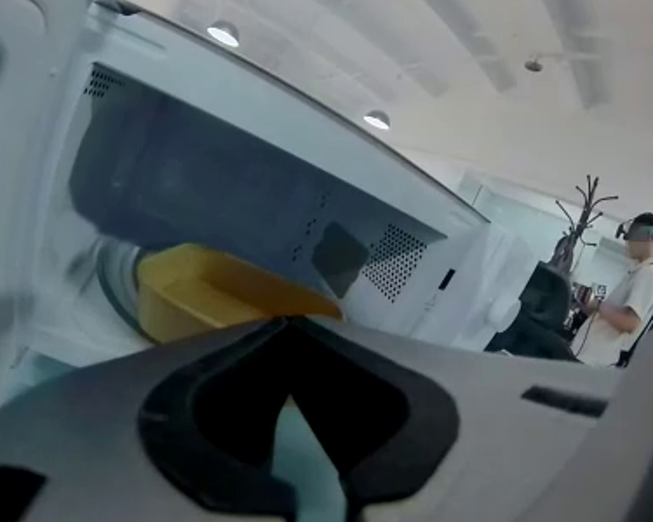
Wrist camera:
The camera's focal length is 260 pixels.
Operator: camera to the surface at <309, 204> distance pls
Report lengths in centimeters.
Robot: 43.8 centimetres
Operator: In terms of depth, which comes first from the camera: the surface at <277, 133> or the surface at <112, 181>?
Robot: the surface at <277, 133>
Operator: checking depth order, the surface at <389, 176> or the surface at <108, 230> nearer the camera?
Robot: the surface at <389, 176>
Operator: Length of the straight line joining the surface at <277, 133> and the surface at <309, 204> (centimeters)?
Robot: 31.5 centimetres
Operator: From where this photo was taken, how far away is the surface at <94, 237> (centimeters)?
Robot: 21.0 centimetres
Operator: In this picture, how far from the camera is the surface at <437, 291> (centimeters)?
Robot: 25.4 centimetres
